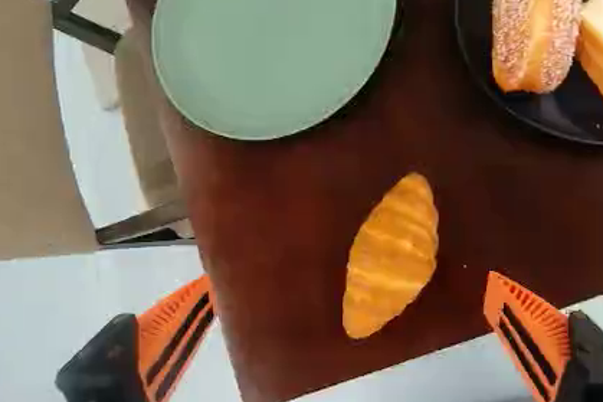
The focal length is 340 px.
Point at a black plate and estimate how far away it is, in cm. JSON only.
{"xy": [596, 128], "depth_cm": 28.3}
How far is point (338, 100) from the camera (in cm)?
32.1
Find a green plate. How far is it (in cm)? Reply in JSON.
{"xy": [274, 19], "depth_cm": 35.0}
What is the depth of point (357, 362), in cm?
30.6
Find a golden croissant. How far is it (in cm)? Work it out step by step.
Pixel: (393, 257)
Endpoints: (352, 338), (429, 183)
Apparent size = sqrt((429 - 352)^2 + (338 - 183)^2) = 173 px
Physical size: about 14.3 cm
Distance from the camera = focal length * physical size / apparent size = 340 * 14.3 / 173 = 28.1 cm
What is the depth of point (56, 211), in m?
0.496
